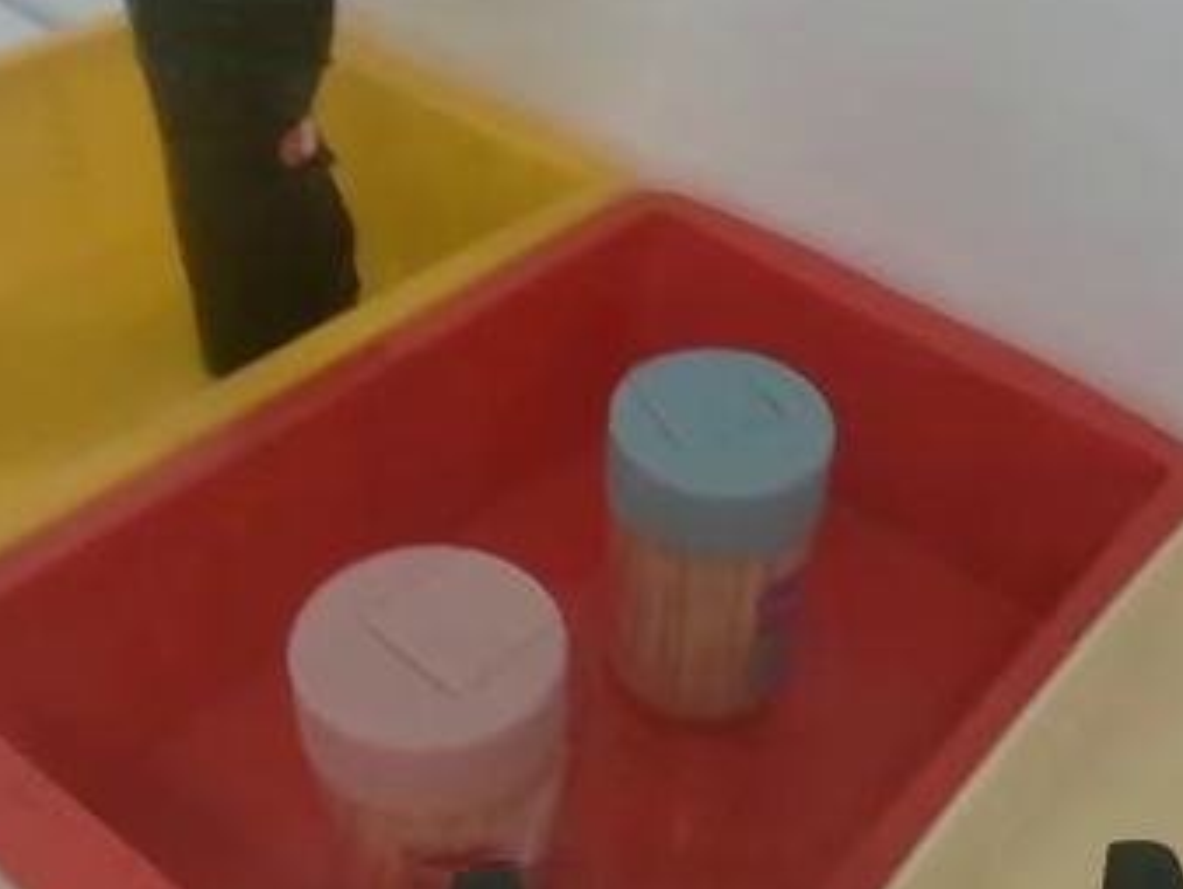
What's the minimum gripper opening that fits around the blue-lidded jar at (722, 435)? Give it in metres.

About 0.04 m.

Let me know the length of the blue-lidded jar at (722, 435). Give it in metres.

My estimate is 0.09 m.

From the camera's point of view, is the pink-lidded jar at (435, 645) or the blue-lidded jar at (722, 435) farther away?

The blue-lidded jar is farther.

